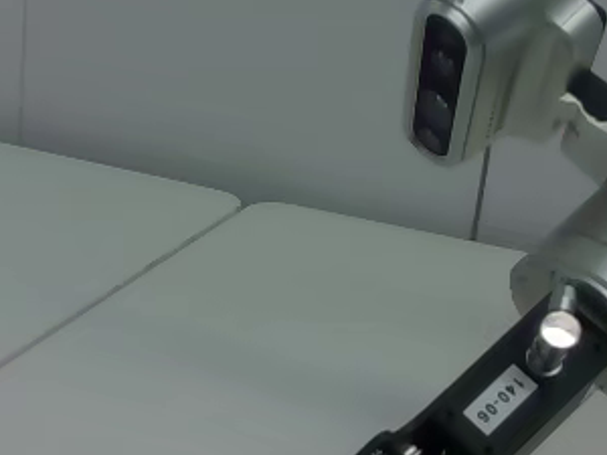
> At what distance from the camera does the spot at (79, 193) appear?
about 0.888 m
> At what distance from the camera does the spot at (417, 453) appear?
about 0.405 m
> At what distance from the camera does the spot at (415, 405) appear?
about 0.630 m
> At what distance from the camera does the spot at (51, 449) appear?
about 0.541 m
> At what distance from the camera does the spot at (478, 249) appear?
about 0.875 m
> At what distance from the camera does the spot at (577, 261) appear?
about 0.428 m
> how far is it the spot at (417, 453) to the spot at (79, 193)
about 0.531 m
> I'd like the distance from the camera to the spot at (11, 87).
about 0.988 m
